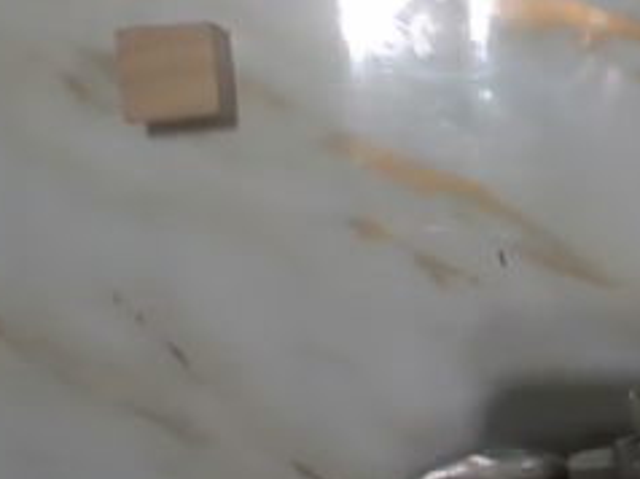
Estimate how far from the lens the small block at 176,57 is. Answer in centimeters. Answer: Around 38.4 centimeters.
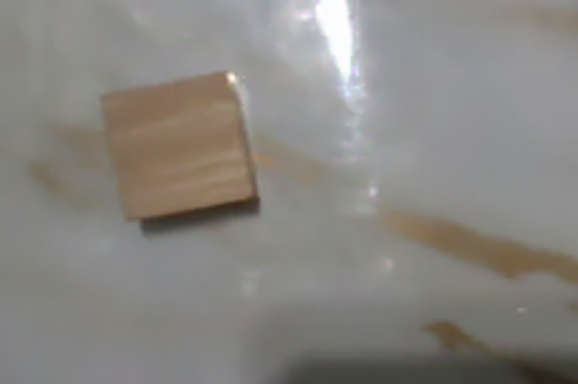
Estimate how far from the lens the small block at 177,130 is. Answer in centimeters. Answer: Around 25.7 centimeters.
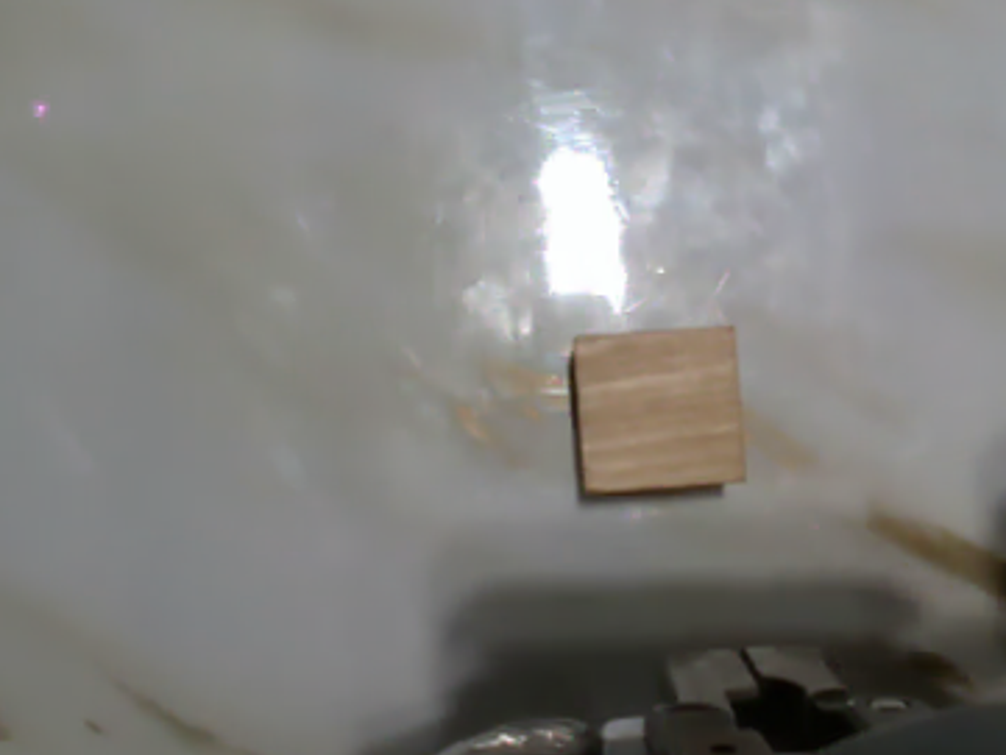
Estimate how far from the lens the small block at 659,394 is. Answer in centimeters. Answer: Around 23.3 centimeters.
